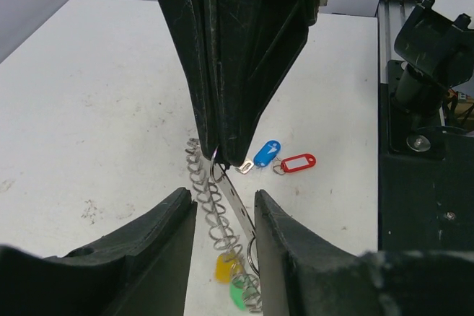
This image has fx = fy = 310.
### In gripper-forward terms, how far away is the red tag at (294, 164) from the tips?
approx. 18.0 cm

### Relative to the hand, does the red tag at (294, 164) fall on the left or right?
right

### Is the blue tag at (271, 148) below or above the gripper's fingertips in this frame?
above

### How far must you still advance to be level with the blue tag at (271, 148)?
approx. 20.6 cm

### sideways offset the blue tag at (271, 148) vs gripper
right: 5.7 cm

